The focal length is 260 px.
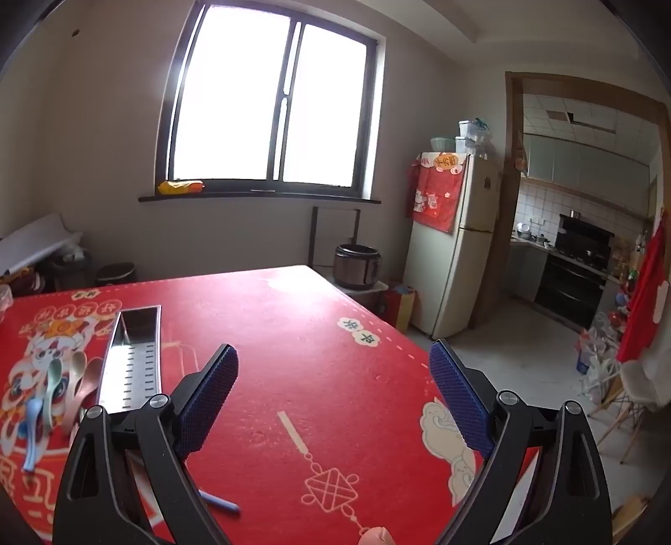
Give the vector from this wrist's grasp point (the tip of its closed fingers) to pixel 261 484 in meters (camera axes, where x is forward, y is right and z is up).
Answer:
(0.064, -0.072, -0.172)

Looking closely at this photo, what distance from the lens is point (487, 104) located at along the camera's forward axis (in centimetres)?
150.1

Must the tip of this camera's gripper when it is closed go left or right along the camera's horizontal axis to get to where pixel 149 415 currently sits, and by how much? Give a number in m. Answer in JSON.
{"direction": "left", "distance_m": 0.056}

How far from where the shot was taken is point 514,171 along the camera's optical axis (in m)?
1.580

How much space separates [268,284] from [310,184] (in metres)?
1.170

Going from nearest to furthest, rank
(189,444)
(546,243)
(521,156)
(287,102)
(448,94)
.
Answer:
(189,444) < (287,102) < (521,156) < (448,94) < (546,243)

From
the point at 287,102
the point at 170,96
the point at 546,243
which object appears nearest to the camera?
the point at 170,96

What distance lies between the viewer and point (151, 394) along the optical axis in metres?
0.270

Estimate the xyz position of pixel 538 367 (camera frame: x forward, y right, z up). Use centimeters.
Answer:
(149.4, 166.6, -70.9)

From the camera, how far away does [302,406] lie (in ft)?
1.016

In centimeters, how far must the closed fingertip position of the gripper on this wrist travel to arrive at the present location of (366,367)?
29.6

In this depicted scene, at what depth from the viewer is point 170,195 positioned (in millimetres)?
1100

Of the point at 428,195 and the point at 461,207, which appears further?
the point at 428,195

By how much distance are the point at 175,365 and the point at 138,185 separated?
1163mm

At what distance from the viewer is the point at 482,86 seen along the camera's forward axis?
4.857ft

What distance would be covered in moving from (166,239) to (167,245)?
3.6 centimetres

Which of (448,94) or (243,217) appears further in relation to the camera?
(448,94)

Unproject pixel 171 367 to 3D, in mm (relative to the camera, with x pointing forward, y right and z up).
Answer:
(332, -248, -138)

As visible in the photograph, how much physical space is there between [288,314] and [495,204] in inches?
70.42

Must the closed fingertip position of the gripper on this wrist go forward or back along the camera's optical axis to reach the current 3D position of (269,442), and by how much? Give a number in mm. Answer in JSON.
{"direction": "forward", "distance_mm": 120}

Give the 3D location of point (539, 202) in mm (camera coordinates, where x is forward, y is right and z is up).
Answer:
(2667, 2967, 1085)

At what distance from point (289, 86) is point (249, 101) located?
28.2 centimetres

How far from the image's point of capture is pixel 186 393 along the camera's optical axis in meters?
0.072

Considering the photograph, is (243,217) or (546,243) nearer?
(243,217)

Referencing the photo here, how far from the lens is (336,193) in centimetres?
175.5

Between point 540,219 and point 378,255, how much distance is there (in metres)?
3.050

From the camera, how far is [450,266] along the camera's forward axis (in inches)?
63.69
